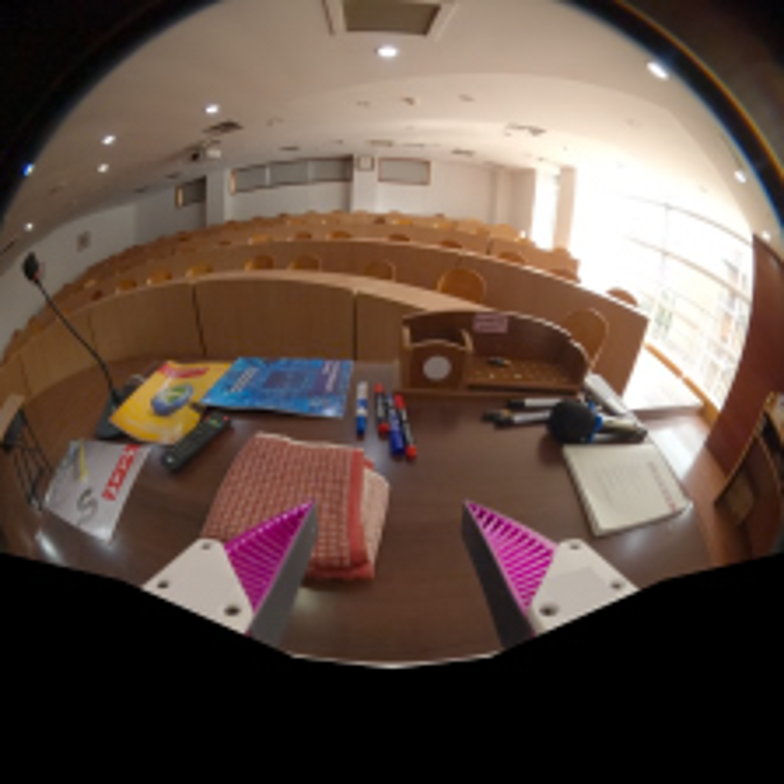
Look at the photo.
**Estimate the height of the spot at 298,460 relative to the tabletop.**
Its height is 0.036 m.

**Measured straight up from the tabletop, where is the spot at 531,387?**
Its height is 0.022 m.

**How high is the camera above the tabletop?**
It's 0.329 m up.

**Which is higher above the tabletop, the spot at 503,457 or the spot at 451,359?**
It's the spot at 451,359.

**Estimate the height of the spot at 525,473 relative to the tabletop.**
It's 0.000 m up.

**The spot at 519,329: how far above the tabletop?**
Its height is 0.106 m.

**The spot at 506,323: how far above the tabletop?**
Its height is 0.117 m.

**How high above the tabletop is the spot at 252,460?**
It's 0.040 m up.

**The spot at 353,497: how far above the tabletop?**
Its height is 0.040 m.

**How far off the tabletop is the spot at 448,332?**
Its height is 0.088 m.

